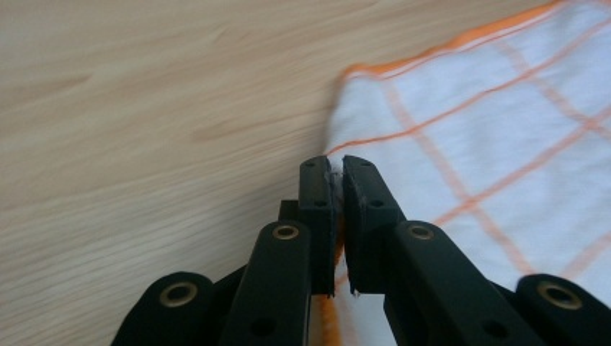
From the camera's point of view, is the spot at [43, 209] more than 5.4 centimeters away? yes
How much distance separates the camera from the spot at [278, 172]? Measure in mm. 139 millimeters
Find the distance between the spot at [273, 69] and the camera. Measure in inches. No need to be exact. 7 inches
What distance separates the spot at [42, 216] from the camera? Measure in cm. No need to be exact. 12 centimeters
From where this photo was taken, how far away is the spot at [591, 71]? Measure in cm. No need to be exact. 20 centimeters
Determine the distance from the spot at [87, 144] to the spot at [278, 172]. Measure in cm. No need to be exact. 8 centimeters
